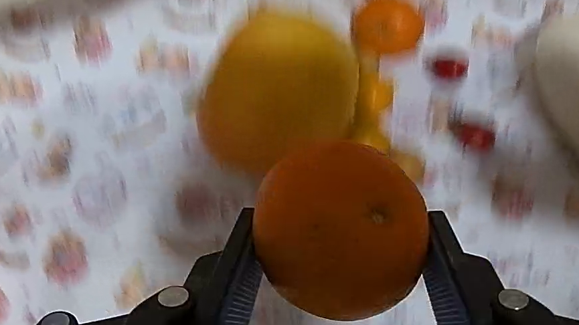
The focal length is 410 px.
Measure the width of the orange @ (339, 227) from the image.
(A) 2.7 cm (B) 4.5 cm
(B) 4.5 cm
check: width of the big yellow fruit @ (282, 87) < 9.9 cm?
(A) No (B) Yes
(B) Yes
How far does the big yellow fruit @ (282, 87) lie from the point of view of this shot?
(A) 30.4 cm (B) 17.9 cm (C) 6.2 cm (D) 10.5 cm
(B) 17.9 cm
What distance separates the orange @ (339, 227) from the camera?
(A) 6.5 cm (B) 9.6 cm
(B) 9.6 cm
